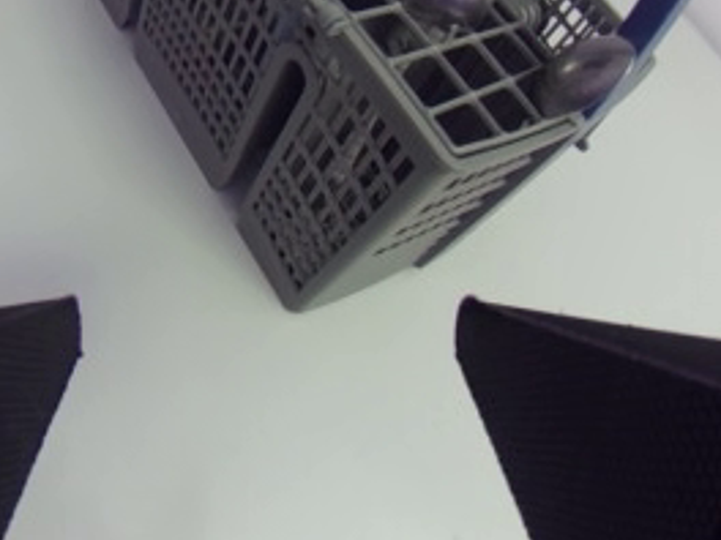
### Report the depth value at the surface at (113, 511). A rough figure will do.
0.19m

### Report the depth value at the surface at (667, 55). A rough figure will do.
0.52m

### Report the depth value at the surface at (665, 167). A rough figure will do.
0.42m

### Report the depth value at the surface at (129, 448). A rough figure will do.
0.20m

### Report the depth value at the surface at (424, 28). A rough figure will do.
0.17m

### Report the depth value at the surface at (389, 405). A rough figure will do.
0.25m

